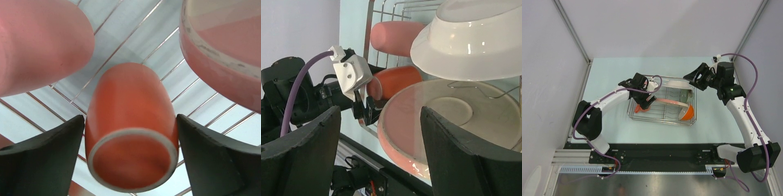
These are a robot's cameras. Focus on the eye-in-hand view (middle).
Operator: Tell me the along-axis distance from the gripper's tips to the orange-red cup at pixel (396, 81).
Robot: 164 millimetres.
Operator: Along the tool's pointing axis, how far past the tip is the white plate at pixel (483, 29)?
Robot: 96 millimetres.
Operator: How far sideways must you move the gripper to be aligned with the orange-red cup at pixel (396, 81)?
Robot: Right: 26 millimetres.
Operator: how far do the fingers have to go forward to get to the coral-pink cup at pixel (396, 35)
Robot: 252 millimetres.
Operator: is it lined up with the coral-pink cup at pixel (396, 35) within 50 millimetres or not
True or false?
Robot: False.
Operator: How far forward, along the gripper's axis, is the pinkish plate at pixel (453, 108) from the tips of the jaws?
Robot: 84 millimetres.
